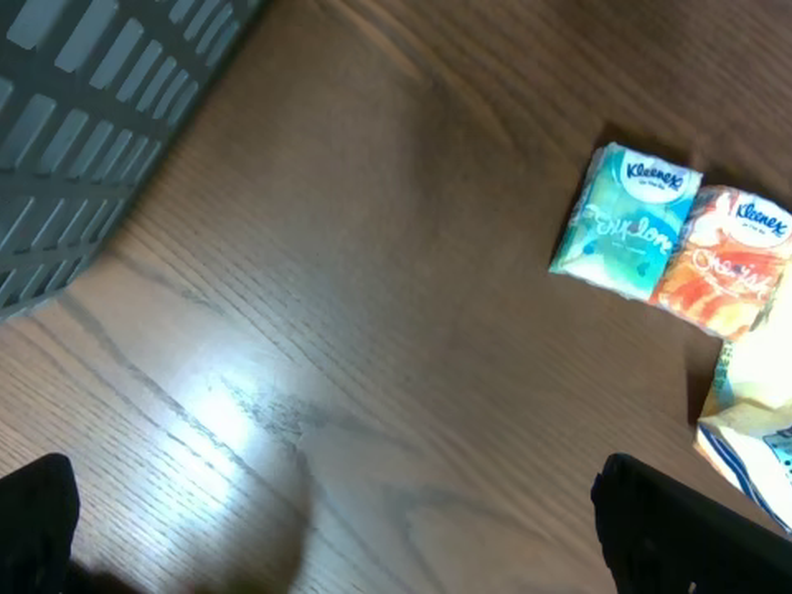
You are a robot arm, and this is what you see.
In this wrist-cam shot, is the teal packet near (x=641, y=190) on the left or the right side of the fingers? Right.
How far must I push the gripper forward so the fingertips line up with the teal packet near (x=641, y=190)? 208 millimeters.
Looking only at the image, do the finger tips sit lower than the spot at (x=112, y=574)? No.
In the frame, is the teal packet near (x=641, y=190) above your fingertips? Yes.
